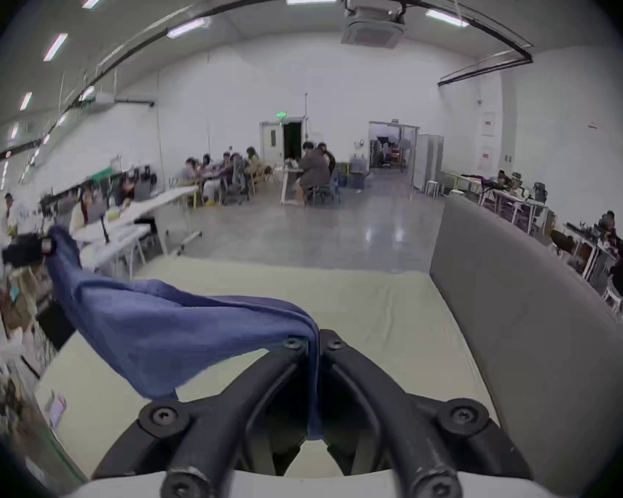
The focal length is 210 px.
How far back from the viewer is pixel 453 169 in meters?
5.987

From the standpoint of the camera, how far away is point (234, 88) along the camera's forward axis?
5.310 metres

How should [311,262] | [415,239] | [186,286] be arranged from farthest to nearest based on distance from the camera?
[415,239]
[311,262]
[186,286]

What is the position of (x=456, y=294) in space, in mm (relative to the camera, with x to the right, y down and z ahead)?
(693, 223, 831)

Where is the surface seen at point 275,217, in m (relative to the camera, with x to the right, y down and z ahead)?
(-0.659, -0.585, 3.788)

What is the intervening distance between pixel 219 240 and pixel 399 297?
2.671 m

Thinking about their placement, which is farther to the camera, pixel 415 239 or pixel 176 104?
pixel 176 104

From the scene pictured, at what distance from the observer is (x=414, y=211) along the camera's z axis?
165.09 inches

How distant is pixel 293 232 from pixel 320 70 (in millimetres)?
5658

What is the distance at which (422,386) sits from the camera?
1.857ft

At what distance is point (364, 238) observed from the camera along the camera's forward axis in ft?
9.831

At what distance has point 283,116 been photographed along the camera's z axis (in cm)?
574.0

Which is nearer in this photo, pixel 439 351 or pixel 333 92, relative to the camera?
pixel 439 351

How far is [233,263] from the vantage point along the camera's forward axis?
134.8 centimetres

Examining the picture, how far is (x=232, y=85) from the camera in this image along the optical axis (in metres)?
5.249

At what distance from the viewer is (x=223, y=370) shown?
26.04 inches

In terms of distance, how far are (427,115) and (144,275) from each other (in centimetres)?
795.2

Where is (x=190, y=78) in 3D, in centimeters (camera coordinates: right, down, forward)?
(-441.1, -614.9, 501.7)

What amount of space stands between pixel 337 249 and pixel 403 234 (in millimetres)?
1239

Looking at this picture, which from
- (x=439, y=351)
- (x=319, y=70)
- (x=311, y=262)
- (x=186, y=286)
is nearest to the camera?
(x=439, y=351)

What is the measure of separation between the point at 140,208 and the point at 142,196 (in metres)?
0.680

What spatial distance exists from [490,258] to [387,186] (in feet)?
20.899
